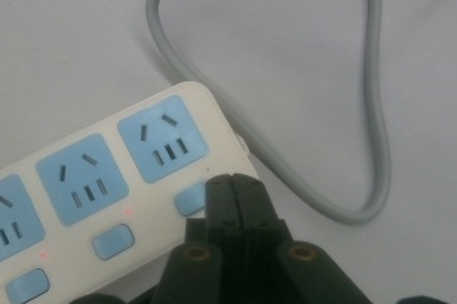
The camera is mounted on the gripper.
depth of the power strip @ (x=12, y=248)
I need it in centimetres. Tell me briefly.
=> From the lens, the power strip @ (x=12, y=248) is about 14.4 cm away.
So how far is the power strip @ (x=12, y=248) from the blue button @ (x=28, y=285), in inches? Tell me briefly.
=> From the power strip @ (x=12, y=248) to the blue button @ (x=28, y=285) it is 0.7 in.
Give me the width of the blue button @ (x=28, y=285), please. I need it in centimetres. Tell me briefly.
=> The width of the blue button @ (x=28, y=285) is 1.1 cm.
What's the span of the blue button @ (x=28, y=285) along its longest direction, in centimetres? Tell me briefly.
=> Lengthwise, the blue button @ (x=28, y=285) comes in at around 1.8 cm.
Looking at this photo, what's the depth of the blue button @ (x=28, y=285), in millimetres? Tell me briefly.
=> Relative to the camera, the blue button @ (x=28, y=285) sits at a depth of 142 mm.
